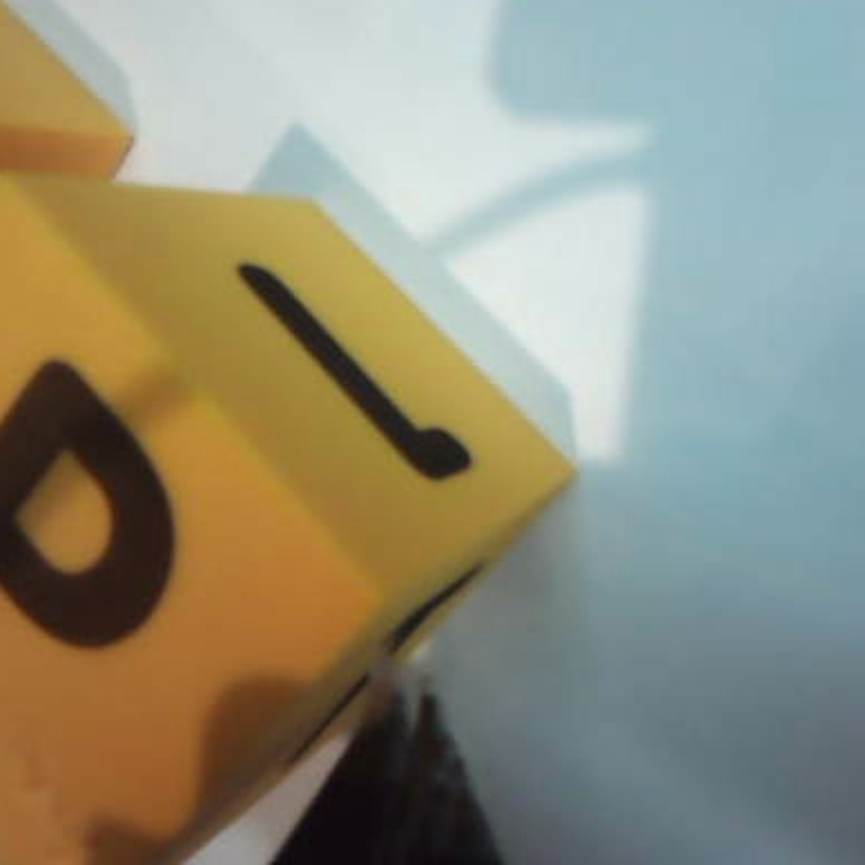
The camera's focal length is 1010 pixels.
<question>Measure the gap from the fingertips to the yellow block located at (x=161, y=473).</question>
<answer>It's 3.4cm.</answer>
